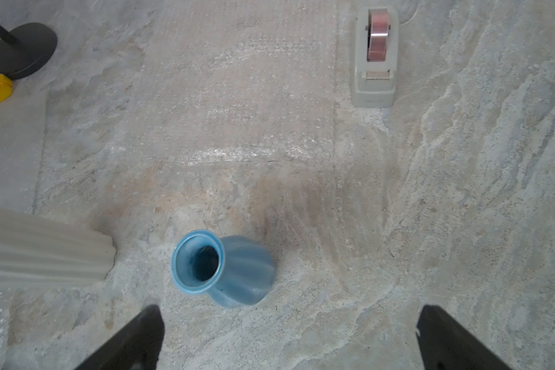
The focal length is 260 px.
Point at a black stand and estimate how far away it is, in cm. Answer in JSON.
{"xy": [24, 49], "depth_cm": 46.8}
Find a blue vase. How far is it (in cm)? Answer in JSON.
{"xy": [225, 267], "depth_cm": 18.8}
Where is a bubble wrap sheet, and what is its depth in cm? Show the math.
Location: (235, 87)
Opposite edges: (146, 58), (334, 58)
Size in the image = 334 - 146 = 188 px
Real size ≈ 30.8 cm
Distance = focal length · real size / size in the image = 260 · 30.8 / 188 = 42.6 cm
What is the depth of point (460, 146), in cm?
30.9
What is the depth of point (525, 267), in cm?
25.5
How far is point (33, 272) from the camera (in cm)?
23.3
